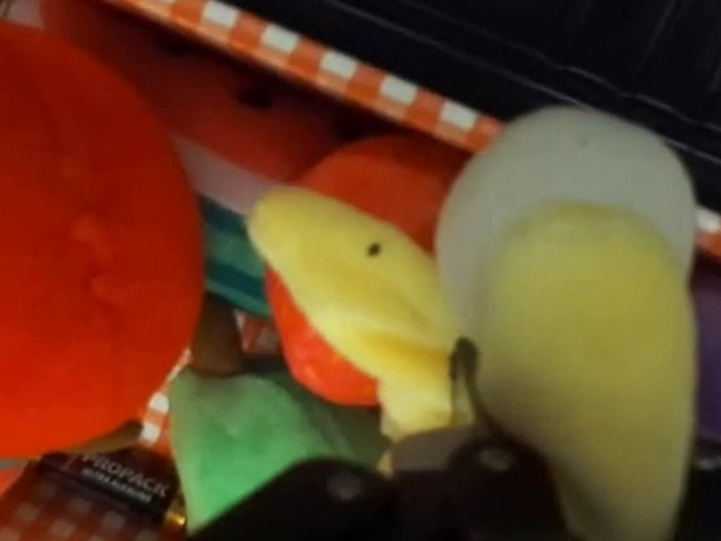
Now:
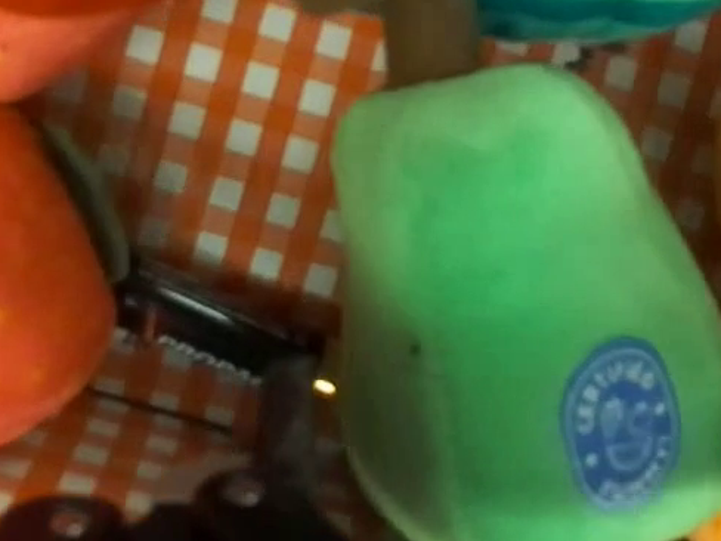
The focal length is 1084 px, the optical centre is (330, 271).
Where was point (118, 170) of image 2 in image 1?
hidden
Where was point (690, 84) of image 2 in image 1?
hidden
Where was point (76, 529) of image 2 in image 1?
on the gripper
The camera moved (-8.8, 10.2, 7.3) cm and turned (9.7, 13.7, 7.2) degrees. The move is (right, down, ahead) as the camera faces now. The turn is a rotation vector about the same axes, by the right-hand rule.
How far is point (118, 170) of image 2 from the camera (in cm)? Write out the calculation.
In image 1: hidden, so can't triangulate
Depth by eye ≈ 19.3 cm
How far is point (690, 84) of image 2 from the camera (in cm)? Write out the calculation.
In image 1: hidden, so can't triangulate
Depth by eye ≈ 20.5 cm
